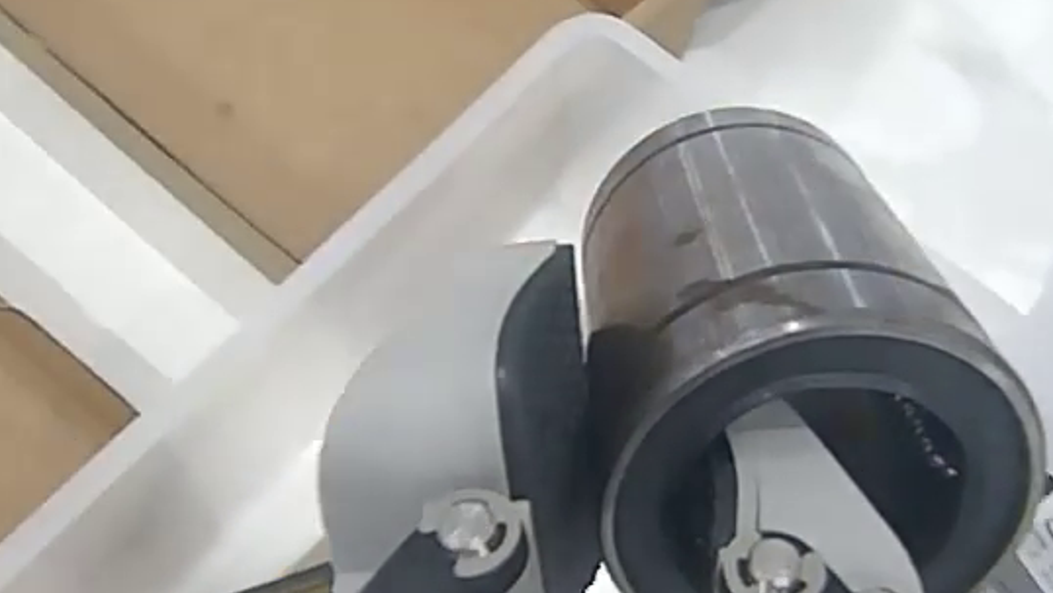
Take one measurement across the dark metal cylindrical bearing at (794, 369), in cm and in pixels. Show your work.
Physical size: about 5.0 cm
Endpoints: (593, 387), (996, 352)
Apparent size = sqrt((996 - 593)^2 + (387 - 352)^2) = 405 px
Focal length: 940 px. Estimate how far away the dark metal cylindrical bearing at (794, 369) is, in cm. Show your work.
Depth = focal length * physical size / apparent size = 940 * 5.0 / 405 = 11.6 cm
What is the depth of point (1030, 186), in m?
0.455
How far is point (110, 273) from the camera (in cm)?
34.8
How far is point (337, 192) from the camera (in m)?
0.379
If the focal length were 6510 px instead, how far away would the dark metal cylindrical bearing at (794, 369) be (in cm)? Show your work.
Depth = focal length * physical size / apparent size = 6510 * 5.0 / 405 = 80.4 cm
